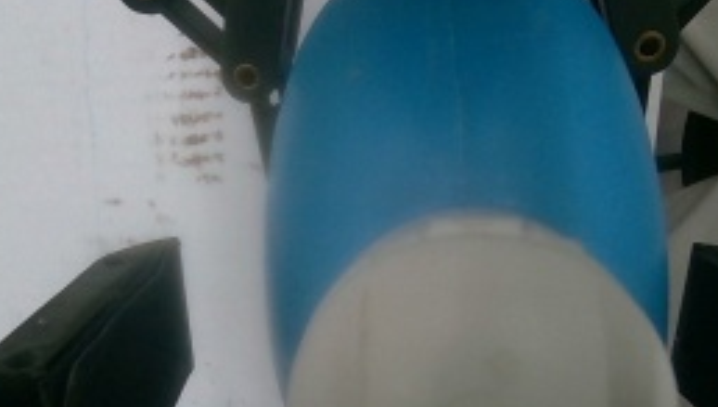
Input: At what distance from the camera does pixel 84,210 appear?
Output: 35.0 centimeters
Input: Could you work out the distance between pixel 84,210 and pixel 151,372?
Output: 27.7 centimeters
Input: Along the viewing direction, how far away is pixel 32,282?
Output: 36.1 centimeters
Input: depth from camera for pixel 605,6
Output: 10.1 centimeters
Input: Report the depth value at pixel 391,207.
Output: 5.0 centimeters
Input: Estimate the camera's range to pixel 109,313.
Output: 9.2 centimeters
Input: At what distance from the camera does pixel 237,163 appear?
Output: 33.4 centimeters
